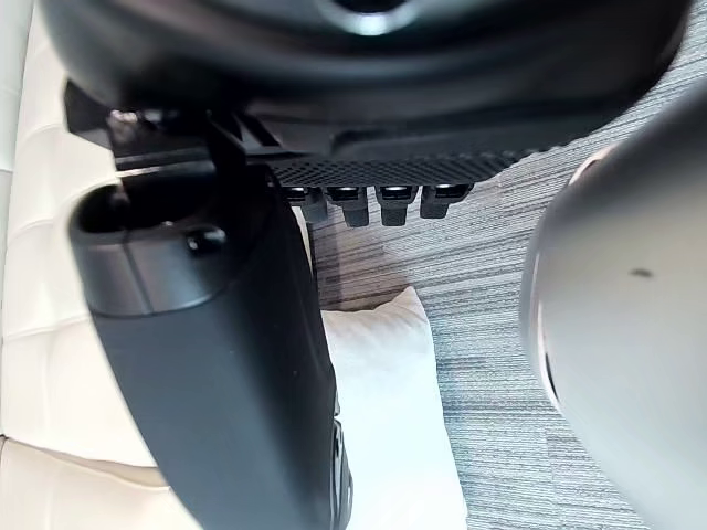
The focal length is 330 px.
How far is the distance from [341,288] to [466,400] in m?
0.33

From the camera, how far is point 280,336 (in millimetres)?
58

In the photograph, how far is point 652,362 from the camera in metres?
0.07

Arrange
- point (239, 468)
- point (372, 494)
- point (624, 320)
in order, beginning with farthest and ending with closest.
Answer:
point (372, 494)
point (624, 320)
point (239, 468)

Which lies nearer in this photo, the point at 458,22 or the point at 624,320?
the point at 458,22

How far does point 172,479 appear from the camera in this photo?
0.06 meters

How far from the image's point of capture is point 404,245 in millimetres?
684

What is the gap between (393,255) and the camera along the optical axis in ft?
2.27

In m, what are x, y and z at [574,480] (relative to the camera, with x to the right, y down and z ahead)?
(0.328, 0.324, 0.507)

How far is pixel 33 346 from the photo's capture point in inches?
21.82

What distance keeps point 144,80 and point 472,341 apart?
2.042 ft

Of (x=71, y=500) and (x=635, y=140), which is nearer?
(x=635, y=140)

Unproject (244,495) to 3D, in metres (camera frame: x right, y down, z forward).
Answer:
(-0.022, 0.043, 0.063)

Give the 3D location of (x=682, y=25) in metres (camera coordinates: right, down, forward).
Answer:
(0.041, -0.031, 0.041)

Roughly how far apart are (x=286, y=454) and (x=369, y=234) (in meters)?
0.67

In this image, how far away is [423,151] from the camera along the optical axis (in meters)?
0.06

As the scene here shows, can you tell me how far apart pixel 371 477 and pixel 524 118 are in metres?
0.48

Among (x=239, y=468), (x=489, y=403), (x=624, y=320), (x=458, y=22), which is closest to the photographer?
(x=458, y=22)

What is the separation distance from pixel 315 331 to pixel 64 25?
5.9 centimetres

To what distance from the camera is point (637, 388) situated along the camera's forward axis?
0.257ft

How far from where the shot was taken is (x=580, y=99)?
0.05 meters

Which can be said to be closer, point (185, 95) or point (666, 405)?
point (185, 95)

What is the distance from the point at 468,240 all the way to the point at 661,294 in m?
0.57
